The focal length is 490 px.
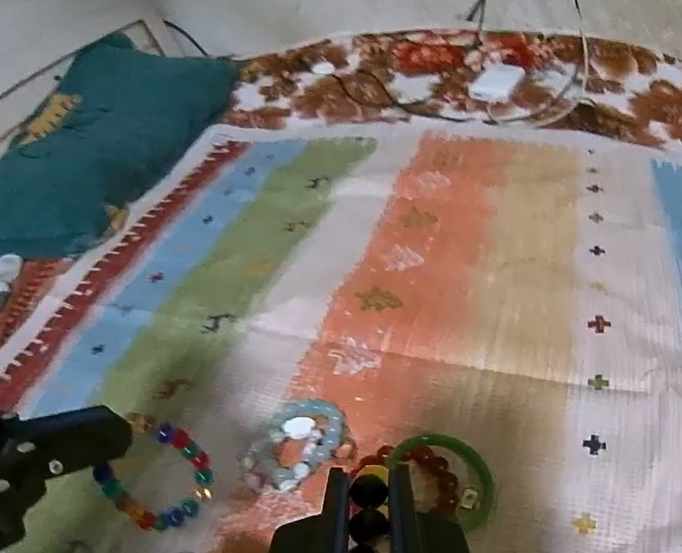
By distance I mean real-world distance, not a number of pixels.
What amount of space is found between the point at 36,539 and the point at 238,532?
183 millimetres

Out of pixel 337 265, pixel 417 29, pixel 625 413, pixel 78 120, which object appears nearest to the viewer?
pixel 625 413

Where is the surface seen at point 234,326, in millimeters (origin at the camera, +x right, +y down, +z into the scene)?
(-100, 44, 446)

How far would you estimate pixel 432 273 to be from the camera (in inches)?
17.87

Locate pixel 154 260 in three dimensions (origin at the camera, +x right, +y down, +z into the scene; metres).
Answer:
(-0.232, -0.026, 0.579)

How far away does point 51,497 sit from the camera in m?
0.324

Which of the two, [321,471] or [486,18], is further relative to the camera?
[486,18]

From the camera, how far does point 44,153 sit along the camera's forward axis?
28.69 inches

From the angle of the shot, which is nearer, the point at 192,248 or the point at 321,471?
the point at 321,471

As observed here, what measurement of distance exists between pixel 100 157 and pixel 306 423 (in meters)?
0.602

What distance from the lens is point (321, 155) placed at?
0.698m

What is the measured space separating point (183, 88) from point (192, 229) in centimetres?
43.8

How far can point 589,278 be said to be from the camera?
0.411 metres

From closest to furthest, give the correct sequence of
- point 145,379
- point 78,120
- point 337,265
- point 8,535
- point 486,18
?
point 8,535 → point 145,379 → point 337,265 → point 78,120 → point 486,18

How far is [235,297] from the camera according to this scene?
1.573 feet

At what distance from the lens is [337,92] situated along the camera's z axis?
872mm

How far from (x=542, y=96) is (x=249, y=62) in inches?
25.86

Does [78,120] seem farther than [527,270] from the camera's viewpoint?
Yes

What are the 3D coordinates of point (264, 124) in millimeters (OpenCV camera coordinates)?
(-138, -276, 841)

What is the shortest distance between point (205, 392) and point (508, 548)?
0.267 m

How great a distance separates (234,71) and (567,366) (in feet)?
3.056

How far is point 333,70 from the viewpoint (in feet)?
3.083

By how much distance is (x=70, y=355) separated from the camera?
0.470 m
